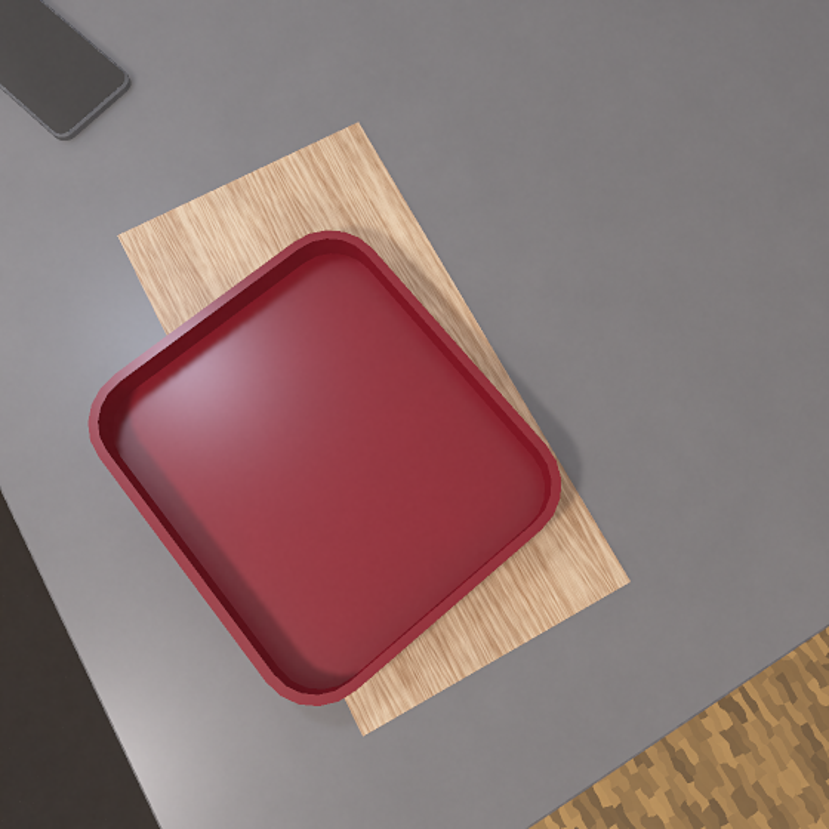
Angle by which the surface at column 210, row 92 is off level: 0°
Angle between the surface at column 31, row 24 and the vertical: 90°
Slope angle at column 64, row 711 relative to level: 90°
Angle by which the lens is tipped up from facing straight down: 13°
